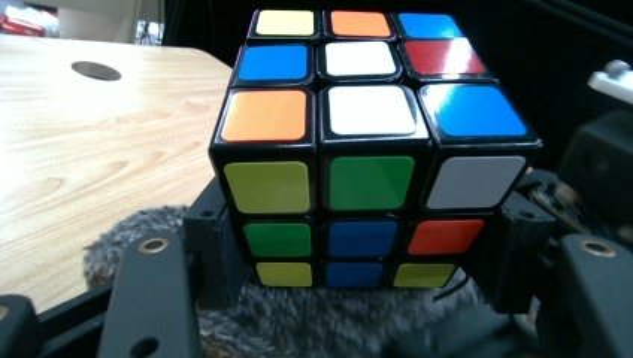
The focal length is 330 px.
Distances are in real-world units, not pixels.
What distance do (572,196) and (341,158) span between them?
0.144 m

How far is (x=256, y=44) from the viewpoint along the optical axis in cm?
8.5

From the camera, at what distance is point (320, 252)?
3.52 inches

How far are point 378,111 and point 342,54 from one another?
21 millimetres

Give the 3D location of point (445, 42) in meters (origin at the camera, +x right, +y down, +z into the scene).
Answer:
(0.034, -0.036, 0.085)

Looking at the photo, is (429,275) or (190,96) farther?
(190,96)

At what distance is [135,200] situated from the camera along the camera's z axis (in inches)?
9.52

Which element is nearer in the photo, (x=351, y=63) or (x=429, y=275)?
(x=351, y=63)

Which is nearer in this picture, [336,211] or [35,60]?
[336,211]

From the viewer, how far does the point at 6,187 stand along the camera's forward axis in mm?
206

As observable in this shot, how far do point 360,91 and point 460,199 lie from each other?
3.3 centimetres

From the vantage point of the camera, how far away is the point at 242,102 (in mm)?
71

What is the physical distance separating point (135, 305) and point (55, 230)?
0.631 ft

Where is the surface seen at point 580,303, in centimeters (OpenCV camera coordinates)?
(4.5, 2.1, 5.5)

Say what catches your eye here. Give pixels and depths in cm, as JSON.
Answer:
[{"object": "cube", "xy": [359, 185], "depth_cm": 7.0}]

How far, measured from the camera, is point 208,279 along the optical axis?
0.076 metres

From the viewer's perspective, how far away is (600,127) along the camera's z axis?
0.130 meters

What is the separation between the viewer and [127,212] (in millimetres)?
231
